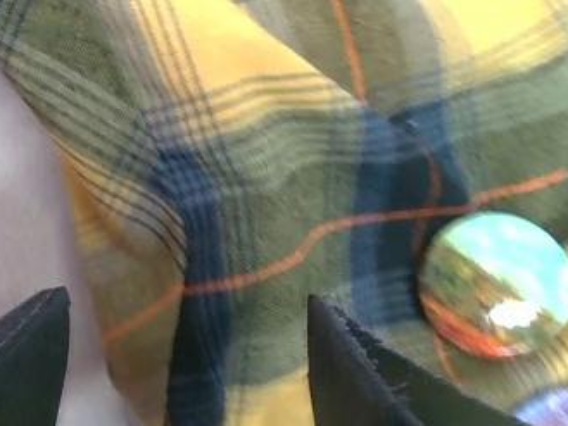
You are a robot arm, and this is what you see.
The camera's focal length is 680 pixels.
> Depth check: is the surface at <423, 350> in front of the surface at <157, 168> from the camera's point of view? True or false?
False.
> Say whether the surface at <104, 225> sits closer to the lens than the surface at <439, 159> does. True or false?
True.
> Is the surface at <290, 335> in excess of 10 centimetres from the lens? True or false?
True.
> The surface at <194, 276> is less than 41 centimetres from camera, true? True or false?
True.
